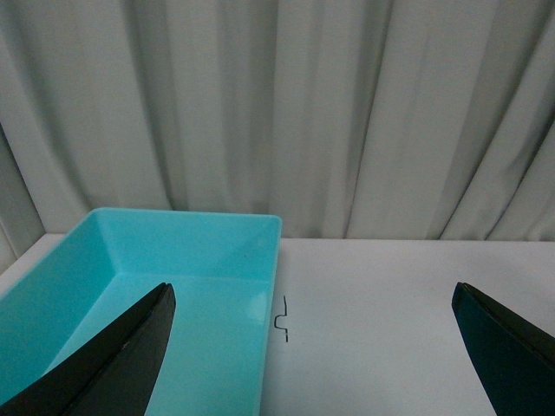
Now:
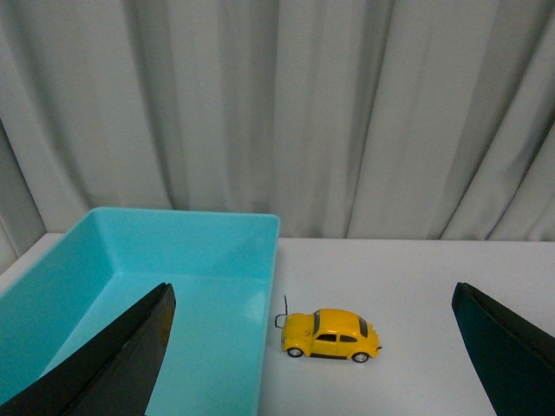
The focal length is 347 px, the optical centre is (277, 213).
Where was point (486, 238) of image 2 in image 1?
[486, 238]
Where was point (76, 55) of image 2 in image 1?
[76, 56]
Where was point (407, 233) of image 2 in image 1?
[406, 233]
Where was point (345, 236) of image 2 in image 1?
[344, 236]
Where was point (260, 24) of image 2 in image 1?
[260, 25]
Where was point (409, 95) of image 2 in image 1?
[409, 96]
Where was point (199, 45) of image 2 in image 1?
[198, 46]
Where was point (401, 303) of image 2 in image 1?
[401, 303]
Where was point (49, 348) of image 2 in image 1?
[50, 349]
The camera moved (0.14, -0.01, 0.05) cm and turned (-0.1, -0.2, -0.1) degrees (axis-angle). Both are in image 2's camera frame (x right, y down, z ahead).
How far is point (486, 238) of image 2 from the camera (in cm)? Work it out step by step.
Match in image 1: (486, 238)
Lens distortion: small
Without the rotation = (486, 238) rotated by (0.1, 0.2, 0.1) degrees = (488, 238)
Parallax in x = 488 - 486 = 2 px, too small to triangulate
Estimated depth ~ 57.7 cm
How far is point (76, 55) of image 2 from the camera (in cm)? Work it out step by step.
Match in image 1: (76, 56)
Lens distortion: small
Without the rotation = (76, 56) rotated by (0.1, 0.2, 0.1) degrees = (78, 55)
Parallax in x = 78 - 76 = 2 px, too small to triangulate
Estimated depth ~ 42.2 cm
